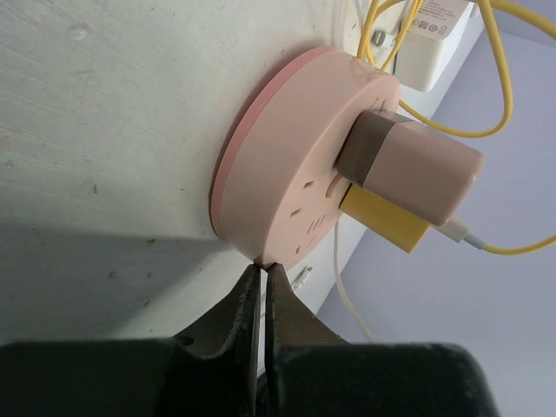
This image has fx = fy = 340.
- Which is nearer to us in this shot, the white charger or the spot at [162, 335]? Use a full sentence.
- Between the white charger and the spot at [162, 335], the one more in the foreground is the spot at [162, 335].
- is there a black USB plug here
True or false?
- False
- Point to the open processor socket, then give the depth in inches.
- I can't find the open processor socket in this picture.
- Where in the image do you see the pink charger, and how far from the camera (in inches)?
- [408, 165], 4.6 inches
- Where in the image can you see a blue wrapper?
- I can't see the blue wrapper here.
